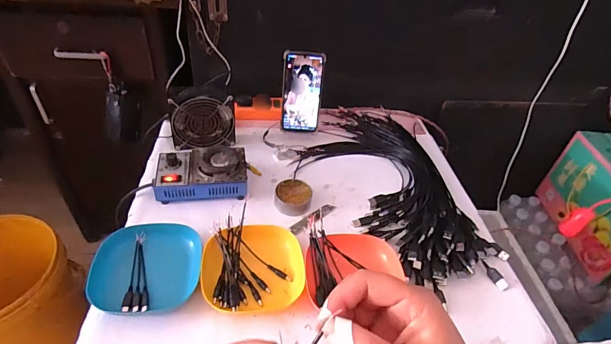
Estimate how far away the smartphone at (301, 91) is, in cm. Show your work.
Edge pixels: (305, 51), (301, 132)
True size across the line of sight ≈ 16.0 cm
Apparent size = √((305 - 301)² + (132 - 51)²) = 81 px
Focal length ≈ 370 px
Depth = focal length · true size / apparent size = 370 · 16.0 / 81 = 73.1 cm
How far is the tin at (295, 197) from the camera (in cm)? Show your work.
Edge pixels: (274, 197), (312, 197)
True size across the line of sight ≈ 6.6 cm
Apparent size = 312 - 274 = 38 px
Depth = focal length · true size / apparent size = 370 · 6.6 / 38 = 64.3 cm
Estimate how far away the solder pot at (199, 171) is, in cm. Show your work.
Edge pixels: (152, 181), (247, 176)
True size across the line of sight ≈ 16.4 cm
Apparent size = √((247 - 152)² + (181 - 176)²) = 95 px
Depth = focal length · true size / apparent size = 370 · 16.4 / 95 = 63.9 cm
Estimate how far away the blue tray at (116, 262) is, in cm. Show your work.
Edge pixels: (89, 269), (200, 268)
True size across the line of sight ≈ 15.7 cm
Apparent size = √((200 - 89)² + (269 - 268)²) = 111 px
Depth = focal length · true size / apparent size = 370 · 15.7 / 111 = 52.3 cm
